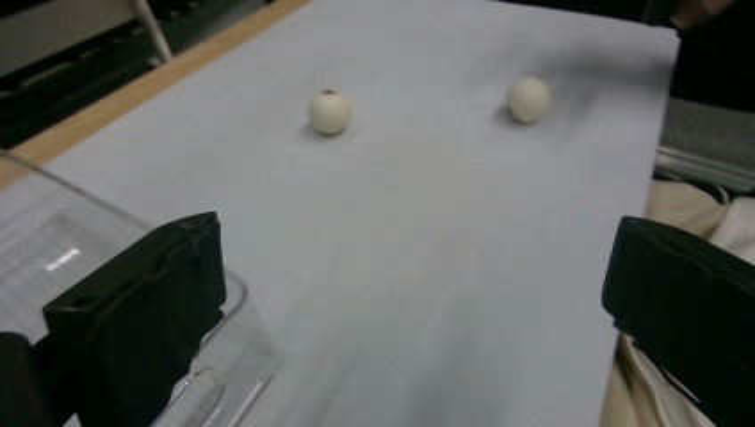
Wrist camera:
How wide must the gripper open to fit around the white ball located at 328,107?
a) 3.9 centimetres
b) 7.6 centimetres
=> a) 3.9 centimetres
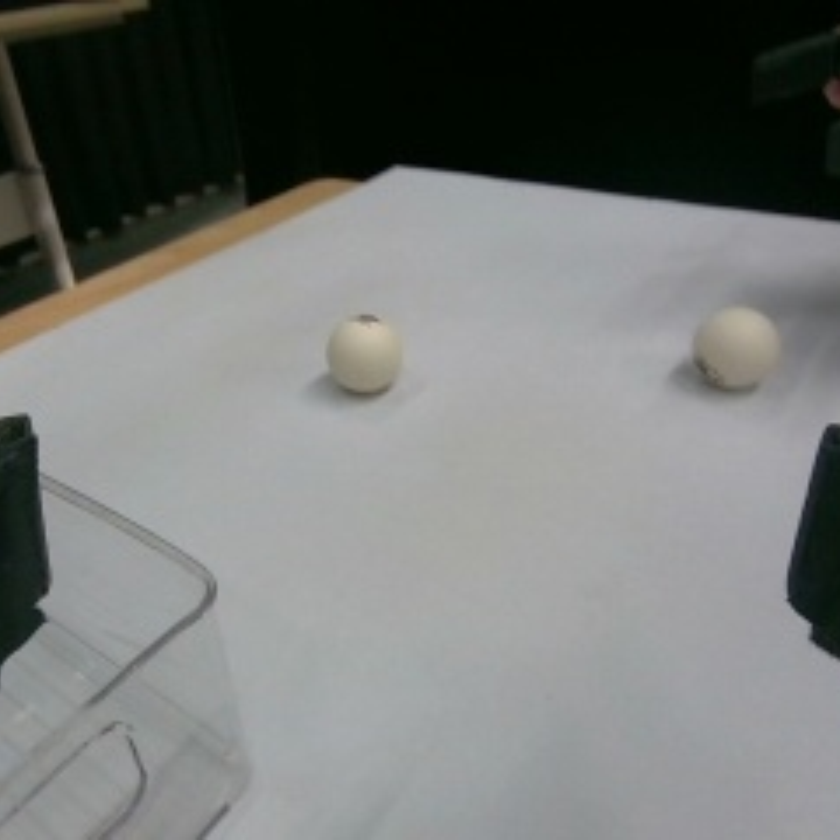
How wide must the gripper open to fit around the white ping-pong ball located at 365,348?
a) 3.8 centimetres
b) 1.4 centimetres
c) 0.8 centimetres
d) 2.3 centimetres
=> a) 3.8 centimetres
